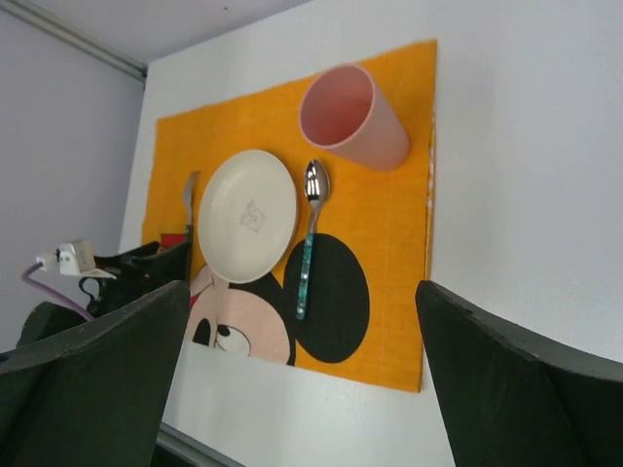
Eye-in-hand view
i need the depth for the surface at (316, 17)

0.576 m.

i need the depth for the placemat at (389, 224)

0.456 m.

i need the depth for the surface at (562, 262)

0.354 m.

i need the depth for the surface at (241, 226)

0.592 m.

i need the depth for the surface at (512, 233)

0.382 m.

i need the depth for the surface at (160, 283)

0.564 m.

